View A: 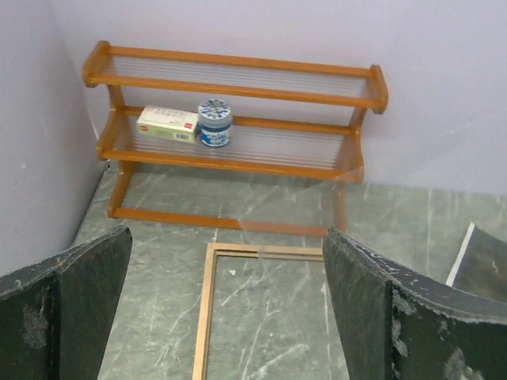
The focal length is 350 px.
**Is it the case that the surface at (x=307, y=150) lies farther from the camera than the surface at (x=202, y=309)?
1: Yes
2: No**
1: Yes

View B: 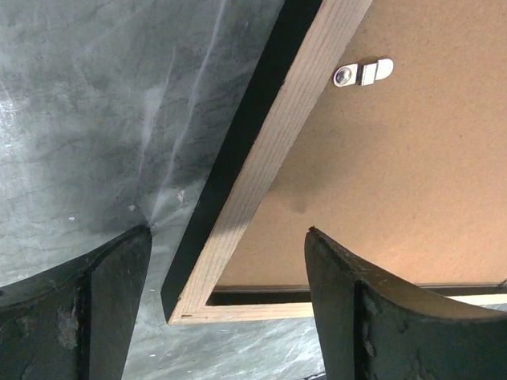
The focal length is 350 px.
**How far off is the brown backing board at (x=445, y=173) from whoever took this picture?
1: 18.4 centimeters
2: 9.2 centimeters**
1: 18.4 centimeters

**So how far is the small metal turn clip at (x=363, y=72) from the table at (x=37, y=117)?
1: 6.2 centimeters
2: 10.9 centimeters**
2: 10.9 centimeters

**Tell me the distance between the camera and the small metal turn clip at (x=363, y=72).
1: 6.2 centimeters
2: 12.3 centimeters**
2: 12.3 centimeters

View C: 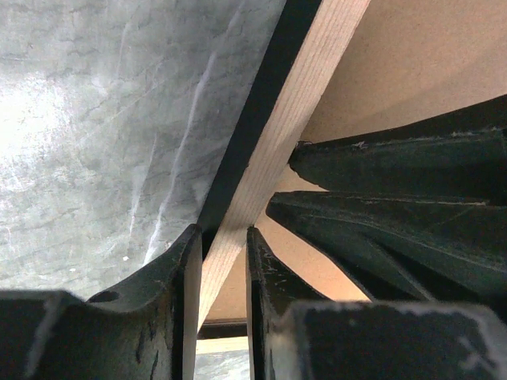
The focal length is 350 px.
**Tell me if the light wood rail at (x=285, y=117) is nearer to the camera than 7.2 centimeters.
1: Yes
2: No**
2: No

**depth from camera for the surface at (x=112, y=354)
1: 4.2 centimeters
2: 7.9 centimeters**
1: 4.2 centimeters

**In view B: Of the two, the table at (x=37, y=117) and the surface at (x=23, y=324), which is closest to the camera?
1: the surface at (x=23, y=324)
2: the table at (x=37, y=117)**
1: the surface at (x=23, y=324)

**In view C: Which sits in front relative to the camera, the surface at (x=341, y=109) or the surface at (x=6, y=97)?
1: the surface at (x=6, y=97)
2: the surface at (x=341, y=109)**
1: the surface at (x=6, y=97)

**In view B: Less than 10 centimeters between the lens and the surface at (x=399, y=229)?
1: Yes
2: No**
2: No

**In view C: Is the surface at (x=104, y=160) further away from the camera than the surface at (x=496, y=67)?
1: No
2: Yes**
1: No

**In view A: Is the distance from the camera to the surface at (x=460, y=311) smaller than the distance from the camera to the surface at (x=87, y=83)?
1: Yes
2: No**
1: Yes

